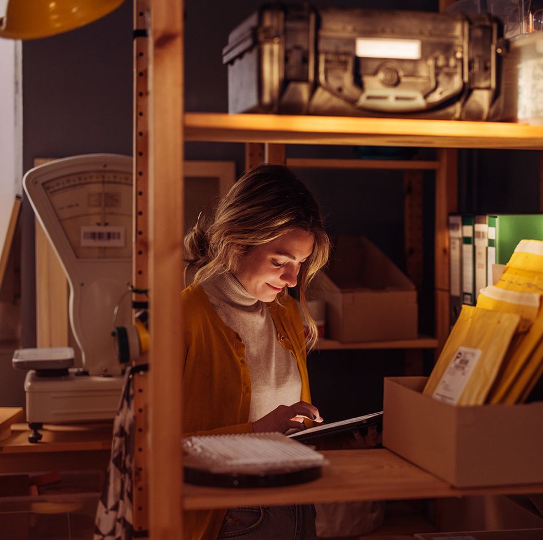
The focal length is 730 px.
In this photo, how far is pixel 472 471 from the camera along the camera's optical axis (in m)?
1.04

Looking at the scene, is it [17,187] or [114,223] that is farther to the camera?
[17,187]

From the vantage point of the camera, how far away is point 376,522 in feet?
9.39

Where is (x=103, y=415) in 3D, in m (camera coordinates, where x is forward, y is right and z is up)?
(2.25, -0.51, -0.44)

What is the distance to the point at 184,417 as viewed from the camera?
5.00ft

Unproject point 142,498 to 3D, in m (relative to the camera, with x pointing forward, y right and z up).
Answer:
(1.23, -0.22, -0.38)

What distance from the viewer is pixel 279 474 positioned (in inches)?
40.8

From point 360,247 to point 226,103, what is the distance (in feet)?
2.70

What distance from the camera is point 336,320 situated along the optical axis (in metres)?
2.67

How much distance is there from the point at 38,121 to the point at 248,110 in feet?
6.88

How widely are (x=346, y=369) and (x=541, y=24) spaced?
1863 millimetres

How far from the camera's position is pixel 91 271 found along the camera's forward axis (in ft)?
7.39

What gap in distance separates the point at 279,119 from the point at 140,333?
0.39 m

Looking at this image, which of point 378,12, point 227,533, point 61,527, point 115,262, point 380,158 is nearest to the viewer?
point 378,12

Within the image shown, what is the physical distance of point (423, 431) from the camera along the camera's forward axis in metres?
1.12

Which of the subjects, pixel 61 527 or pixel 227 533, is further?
pixel 61 527

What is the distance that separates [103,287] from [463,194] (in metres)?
1.71

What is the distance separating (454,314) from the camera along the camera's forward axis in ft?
8.36

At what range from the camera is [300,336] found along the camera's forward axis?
1819 mm

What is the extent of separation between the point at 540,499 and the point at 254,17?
3.91 ft

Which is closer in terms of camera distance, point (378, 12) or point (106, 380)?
point (378, 12)

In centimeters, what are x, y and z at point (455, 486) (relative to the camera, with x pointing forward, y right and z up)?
(104, 26, -31)

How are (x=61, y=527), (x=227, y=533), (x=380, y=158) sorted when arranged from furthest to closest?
(x=380, y=158) > (x=61, y=527) > (x=227, y=533)
